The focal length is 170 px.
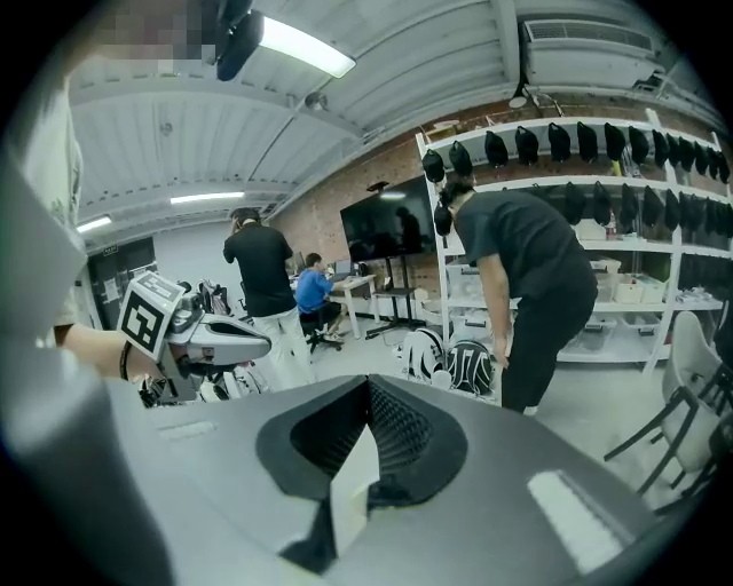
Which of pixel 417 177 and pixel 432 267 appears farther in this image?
pixel 432 267

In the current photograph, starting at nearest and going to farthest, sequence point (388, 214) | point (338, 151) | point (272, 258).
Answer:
point (272, 258)
point (388, 214)
point (338, 151)

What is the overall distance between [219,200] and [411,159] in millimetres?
3668

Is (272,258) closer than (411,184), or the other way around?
(272,258)

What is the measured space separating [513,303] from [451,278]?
501 mm

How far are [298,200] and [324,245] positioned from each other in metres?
1.278

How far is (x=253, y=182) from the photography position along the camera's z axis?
2.568 m

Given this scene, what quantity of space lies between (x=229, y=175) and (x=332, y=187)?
71.36 inches

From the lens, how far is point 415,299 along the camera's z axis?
2.222 meters

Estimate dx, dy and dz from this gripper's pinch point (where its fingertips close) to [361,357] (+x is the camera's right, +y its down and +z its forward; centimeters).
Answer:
(-7.4, 67.7, 170.8)

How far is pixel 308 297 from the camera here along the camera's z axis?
6.333 ft

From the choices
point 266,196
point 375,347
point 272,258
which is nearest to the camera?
point 272,258

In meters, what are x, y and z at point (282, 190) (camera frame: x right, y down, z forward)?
(-1.787, -2.081, 3.062)

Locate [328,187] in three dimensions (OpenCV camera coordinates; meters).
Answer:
(-0.693, -1.776, 2.651)

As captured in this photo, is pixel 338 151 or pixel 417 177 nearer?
pixel 417 177

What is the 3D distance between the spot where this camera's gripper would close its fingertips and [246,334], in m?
0.174

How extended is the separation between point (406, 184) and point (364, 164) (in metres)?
1.108

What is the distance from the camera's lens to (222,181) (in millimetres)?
2155

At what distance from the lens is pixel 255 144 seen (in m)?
1.655

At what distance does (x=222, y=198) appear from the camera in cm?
260.8

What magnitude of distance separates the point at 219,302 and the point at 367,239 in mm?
2537

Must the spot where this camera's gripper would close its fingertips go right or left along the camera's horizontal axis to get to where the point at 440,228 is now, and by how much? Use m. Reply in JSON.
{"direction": "right", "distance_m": 0.534}

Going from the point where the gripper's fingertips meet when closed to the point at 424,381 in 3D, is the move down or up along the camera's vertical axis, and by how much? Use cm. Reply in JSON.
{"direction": "down", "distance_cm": 65.4}

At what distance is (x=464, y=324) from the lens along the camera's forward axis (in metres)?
1.293

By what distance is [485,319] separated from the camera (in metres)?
1.189

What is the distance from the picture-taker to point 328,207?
9.111 feet

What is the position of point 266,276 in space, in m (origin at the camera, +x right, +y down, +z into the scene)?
(-0.708, -0.101, 1.090)
